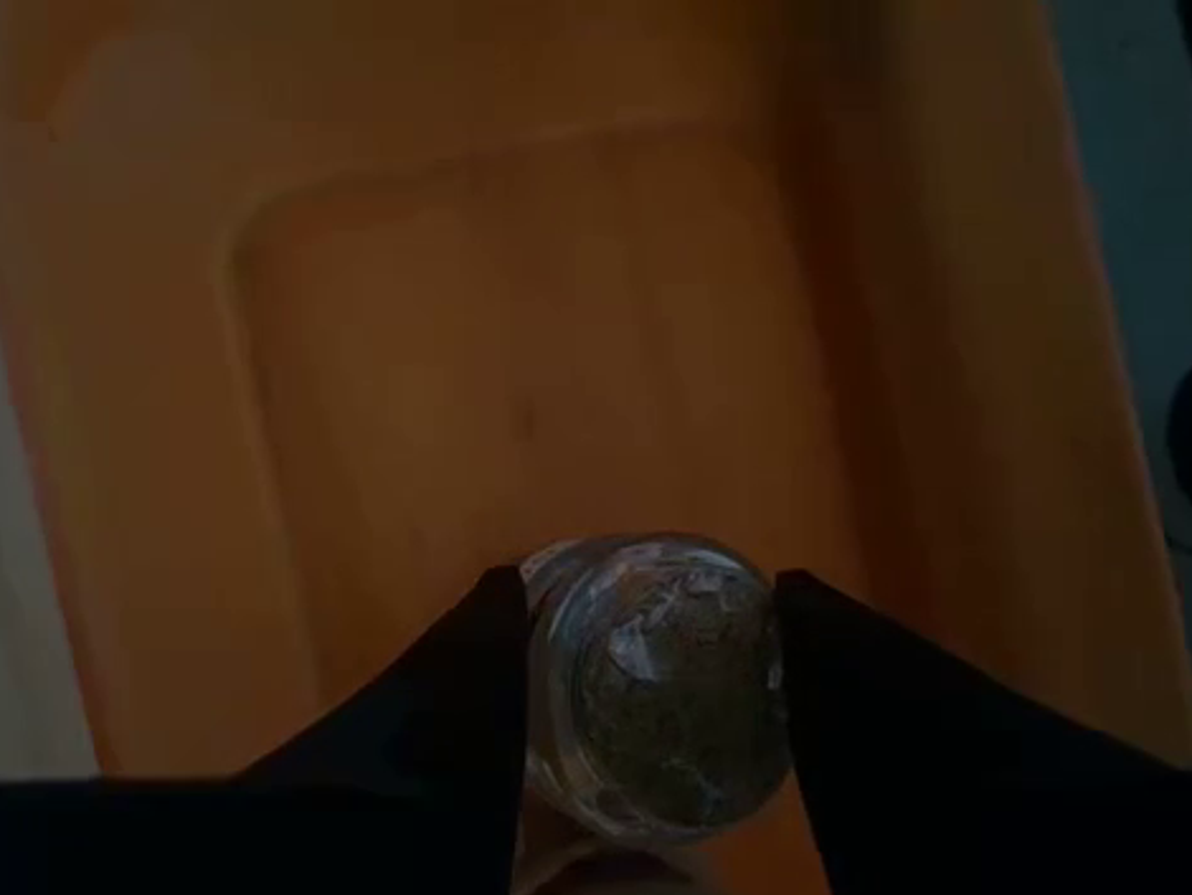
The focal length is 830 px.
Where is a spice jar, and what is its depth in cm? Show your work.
Pixel: (658, 756)
Opposite edges: (652, 536), (660, 842)
Size in pixels = √((660 - 652)² + (842 - 536)²) = 306 px
Actual size ≈ 3.6 cm
Distance = focal length × actual size / size in pixels = 830 × 3.6 / 306 = 9.8 cm
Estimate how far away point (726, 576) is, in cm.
10.1
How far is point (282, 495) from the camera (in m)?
0.153
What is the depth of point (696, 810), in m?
0.096
